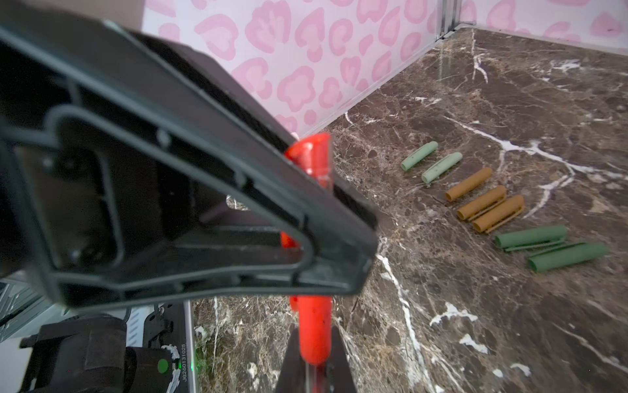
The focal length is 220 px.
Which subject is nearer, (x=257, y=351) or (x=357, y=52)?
(x=257, y=351)

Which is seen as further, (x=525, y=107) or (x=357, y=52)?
(x=357, y=52)

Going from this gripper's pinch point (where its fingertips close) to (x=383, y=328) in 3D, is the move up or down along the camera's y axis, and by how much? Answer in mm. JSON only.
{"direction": "down", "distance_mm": 83}

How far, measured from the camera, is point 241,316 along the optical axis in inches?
12.27

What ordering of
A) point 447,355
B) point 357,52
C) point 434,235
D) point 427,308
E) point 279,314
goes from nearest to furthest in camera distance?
point 447,355 → point 427,308 → point 434,235 → point 279,314 → point 357,52

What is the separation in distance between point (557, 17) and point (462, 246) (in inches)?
16.41

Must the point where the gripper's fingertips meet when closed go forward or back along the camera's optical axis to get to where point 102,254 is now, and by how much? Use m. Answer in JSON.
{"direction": "back", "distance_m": 0.038}

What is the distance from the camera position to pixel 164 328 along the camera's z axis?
0.329 metres

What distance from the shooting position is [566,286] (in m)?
0.204

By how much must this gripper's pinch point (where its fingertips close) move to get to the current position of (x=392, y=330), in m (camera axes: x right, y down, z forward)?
(0.082, 0.083, 0.142)

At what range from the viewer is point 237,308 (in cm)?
32.0

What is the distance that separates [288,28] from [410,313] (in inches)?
18.24

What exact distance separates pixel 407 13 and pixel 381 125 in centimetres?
27.1

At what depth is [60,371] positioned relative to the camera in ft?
0.638

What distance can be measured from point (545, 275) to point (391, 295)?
14.5 centimetres

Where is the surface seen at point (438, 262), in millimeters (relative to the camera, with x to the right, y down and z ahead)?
(147, 70, 254)

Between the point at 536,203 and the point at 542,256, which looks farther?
the point at 536,203

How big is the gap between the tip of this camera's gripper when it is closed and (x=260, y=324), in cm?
23.8

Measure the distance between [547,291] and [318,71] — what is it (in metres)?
0.474

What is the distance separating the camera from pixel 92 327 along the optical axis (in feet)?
0.735

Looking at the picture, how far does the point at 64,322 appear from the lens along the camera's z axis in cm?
21.8

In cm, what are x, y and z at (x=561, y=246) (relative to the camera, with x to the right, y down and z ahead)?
(24.6, 4.6, 21.6)

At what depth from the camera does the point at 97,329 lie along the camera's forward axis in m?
0.225

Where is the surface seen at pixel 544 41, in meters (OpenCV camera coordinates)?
(0.383, -0.238, 0.360)

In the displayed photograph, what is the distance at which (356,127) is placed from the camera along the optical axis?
42.2 cm

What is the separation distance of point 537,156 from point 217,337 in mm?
474

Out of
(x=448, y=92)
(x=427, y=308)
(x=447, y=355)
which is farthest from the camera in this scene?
(x=448, y=92)
